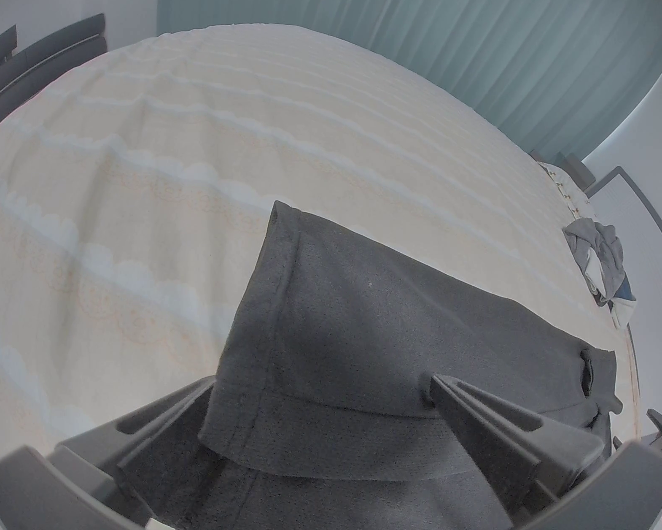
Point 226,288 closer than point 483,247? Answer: Yes.
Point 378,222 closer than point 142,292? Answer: No.
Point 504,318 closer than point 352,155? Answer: Yes.
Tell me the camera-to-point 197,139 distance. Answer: 139 mm.
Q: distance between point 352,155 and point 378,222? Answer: 79 mm.
